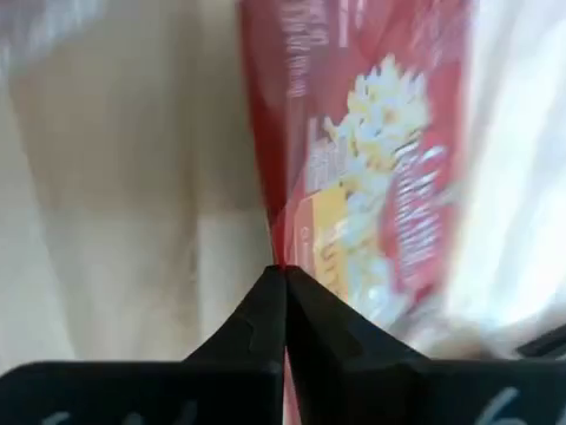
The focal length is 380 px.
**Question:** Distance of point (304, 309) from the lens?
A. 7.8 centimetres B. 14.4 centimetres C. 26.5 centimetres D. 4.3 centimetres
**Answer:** A. 7.8 centimetres

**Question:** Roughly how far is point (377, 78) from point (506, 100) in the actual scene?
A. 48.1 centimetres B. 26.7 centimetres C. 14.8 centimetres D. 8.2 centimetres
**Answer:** D. 8.2 centimetres

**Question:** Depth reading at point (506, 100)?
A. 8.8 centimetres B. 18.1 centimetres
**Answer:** B. 18.1 centimetres

